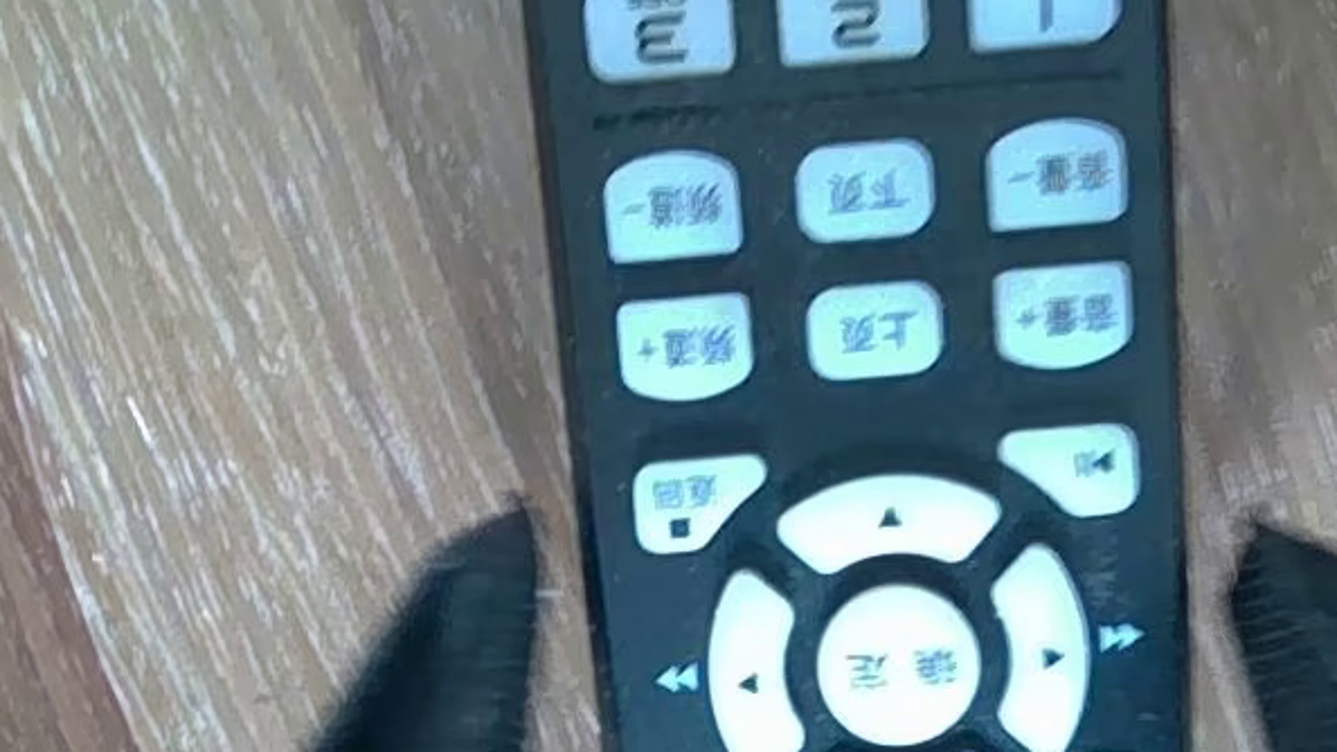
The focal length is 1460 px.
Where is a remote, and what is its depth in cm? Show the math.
Position in the image: (878, 226)
Opposite edges: (588, 593), (1182, 573)
Span in pixels = √((1182 − 588)² + (593 − 573)²) = 594 px
Physical span ≈ 4.4 cm
Depth = focal length × physical span / span in pixels = 1460 × 4.4 / 594 = 10.8 cm
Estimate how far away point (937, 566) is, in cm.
10.7
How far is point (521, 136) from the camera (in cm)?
13.7
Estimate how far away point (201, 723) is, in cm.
14.2
